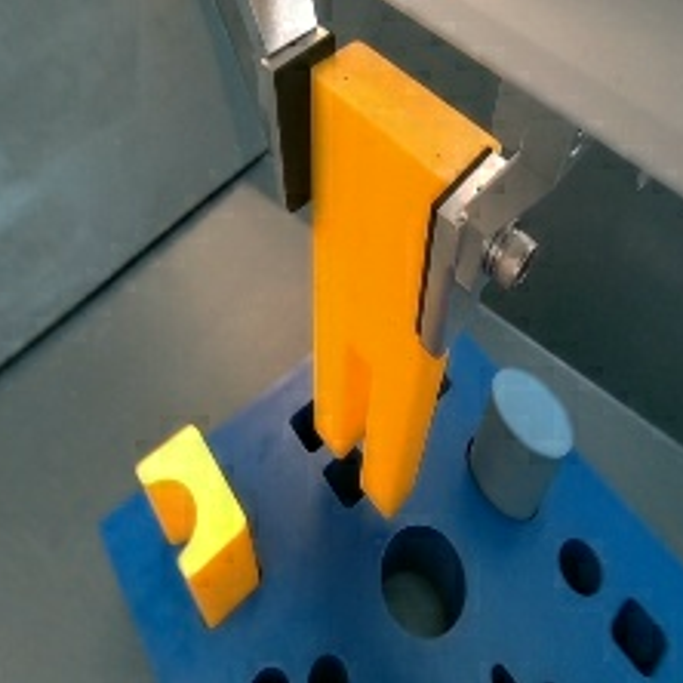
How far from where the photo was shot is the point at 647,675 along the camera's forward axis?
22.7 cm

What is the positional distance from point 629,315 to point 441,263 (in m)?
0.288

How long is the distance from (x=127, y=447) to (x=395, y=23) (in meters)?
0.309

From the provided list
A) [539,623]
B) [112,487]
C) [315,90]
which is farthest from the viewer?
[112,487]

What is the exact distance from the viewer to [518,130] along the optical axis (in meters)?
0.097

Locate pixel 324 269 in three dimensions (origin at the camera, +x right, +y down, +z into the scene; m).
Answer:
(-0.006, -0.019, 0.170)

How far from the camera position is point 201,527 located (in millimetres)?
199

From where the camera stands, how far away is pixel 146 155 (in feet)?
1.395

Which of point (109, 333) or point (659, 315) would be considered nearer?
point (659, 315)

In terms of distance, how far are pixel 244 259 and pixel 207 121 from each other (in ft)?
0.394

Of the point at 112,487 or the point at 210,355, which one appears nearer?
the point at 112,487

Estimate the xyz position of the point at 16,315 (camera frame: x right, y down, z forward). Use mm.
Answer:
(-243, -15, 359)

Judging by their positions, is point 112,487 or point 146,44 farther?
point 146,44

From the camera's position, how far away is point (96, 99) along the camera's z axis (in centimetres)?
40.6

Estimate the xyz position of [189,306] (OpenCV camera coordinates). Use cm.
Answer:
(-12.5, -2.2, 39.4)

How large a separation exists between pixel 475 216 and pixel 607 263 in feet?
0.928

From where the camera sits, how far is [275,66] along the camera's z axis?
0.126 m

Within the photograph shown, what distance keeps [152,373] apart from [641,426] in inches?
14.30

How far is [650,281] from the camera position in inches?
12.61

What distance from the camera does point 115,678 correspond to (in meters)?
0.260

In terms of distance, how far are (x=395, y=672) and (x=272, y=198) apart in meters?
0.342

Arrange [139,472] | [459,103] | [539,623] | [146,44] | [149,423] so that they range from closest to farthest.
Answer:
[139,472] < [539,623] < [149,423] < [459,103] < [146,44]

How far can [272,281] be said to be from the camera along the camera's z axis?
1.348ft
